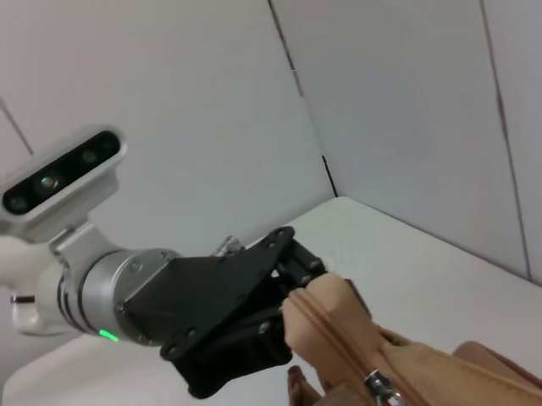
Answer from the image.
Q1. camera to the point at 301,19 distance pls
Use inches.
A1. 28 in

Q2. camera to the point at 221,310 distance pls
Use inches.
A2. 8 in

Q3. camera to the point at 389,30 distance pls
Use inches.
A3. 21 in

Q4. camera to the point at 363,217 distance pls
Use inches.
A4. 32 in

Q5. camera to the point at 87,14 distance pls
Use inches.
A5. 26 in

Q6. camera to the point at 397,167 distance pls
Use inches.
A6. 27 in

